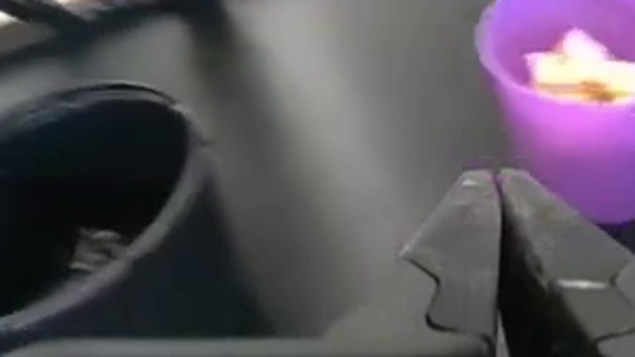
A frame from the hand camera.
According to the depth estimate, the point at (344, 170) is 52 cm from the camera.
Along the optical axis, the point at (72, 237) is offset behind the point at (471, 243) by 41 cm.
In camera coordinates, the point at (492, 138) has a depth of 50 cm.
